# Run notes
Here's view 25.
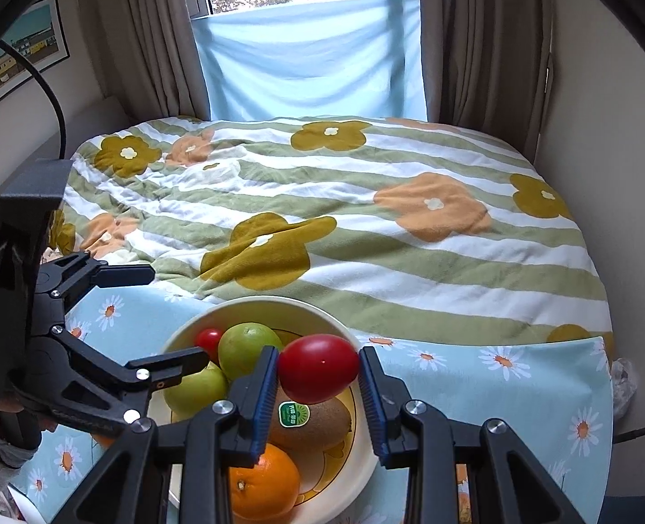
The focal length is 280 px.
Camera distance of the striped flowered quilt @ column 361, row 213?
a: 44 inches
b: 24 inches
b
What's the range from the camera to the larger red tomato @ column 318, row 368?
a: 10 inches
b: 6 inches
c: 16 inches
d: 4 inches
d
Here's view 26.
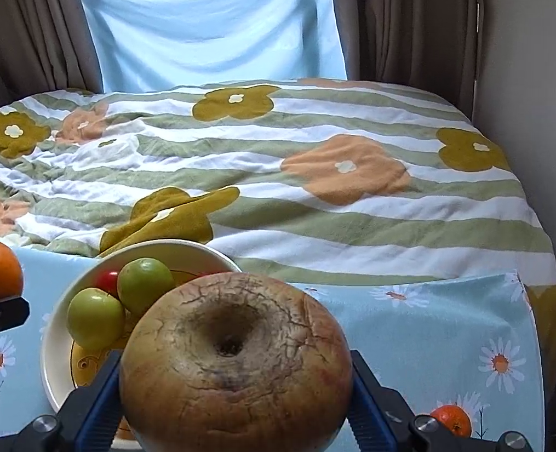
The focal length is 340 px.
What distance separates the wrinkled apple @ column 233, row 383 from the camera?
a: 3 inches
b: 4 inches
a
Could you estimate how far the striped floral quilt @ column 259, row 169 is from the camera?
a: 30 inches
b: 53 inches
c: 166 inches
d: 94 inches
a
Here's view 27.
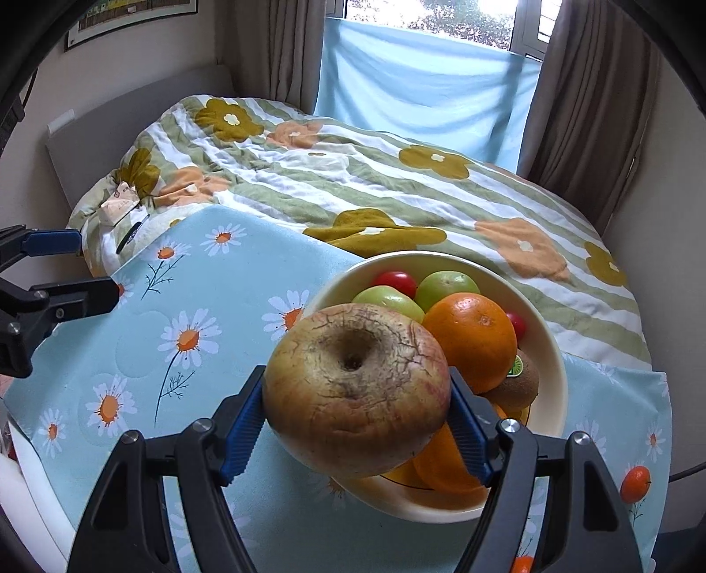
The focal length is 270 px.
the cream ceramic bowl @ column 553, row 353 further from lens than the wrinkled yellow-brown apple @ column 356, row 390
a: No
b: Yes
b
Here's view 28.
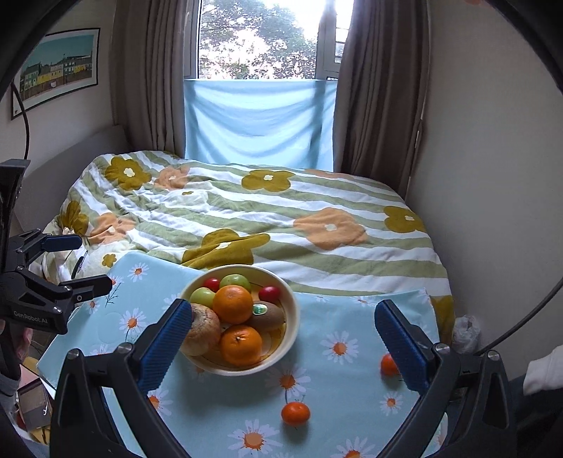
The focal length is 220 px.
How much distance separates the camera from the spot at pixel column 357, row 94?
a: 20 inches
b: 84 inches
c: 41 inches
c
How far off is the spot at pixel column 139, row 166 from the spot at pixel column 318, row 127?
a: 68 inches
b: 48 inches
b
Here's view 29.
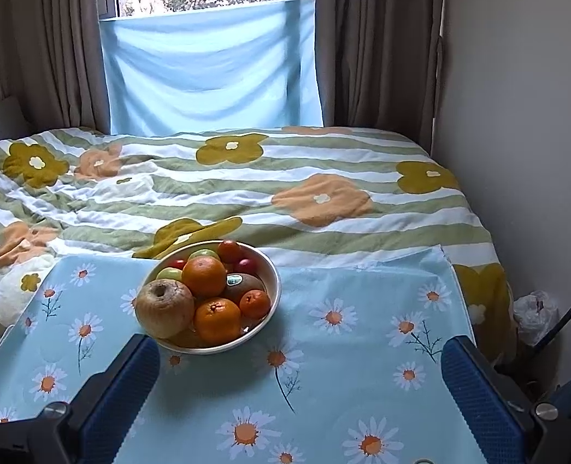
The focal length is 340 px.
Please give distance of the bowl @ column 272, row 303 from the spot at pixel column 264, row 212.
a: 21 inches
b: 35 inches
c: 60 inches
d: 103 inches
a
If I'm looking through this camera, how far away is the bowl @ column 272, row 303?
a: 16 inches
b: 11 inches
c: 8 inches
a
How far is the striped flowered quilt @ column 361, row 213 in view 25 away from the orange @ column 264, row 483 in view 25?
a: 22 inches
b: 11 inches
a
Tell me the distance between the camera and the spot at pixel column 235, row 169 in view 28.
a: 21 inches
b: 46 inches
b
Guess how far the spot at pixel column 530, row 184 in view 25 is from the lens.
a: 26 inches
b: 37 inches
a
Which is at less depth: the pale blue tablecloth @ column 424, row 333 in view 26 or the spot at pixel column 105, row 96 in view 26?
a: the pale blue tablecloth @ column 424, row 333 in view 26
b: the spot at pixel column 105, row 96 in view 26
a
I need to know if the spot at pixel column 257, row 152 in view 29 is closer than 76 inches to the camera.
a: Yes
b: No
a
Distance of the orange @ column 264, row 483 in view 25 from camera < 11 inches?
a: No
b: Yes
b
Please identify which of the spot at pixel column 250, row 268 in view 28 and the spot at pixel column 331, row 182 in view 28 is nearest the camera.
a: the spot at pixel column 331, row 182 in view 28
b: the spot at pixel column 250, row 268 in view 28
b
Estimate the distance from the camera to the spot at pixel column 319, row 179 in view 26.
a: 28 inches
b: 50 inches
a
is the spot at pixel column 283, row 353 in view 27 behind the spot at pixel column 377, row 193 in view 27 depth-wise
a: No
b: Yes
a
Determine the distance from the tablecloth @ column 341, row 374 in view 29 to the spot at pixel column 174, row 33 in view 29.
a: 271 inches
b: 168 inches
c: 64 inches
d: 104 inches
c
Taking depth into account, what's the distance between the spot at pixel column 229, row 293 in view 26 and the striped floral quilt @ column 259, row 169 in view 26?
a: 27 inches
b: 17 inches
a
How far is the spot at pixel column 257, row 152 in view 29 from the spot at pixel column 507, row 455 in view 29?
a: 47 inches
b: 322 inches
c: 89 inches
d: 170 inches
a
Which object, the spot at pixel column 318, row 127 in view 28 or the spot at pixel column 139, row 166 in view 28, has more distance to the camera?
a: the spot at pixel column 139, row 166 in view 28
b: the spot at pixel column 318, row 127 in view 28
b
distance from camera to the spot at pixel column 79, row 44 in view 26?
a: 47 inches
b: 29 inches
a
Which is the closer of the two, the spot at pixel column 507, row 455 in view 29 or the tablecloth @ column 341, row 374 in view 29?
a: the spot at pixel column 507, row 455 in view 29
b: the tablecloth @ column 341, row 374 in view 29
a
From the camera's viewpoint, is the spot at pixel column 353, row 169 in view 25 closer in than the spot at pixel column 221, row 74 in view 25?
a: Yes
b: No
a
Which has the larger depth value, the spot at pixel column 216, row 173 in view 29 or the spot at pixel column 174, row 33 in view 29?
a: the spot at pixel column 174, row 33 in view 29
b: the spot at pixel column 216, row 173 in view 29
a
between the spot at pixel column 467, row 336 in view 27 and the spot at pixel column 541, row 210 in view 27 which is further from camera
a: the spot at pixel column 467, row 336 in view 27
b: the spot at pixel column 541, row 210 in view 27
b
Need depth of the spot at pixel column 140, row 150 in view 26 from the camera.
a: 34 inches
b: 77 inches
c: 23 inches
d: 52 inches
a
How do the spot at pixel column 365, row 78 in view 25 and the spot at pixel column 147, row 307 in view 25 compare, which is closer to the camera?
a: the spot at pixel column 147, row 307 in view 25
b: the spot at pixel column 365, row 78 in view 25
a
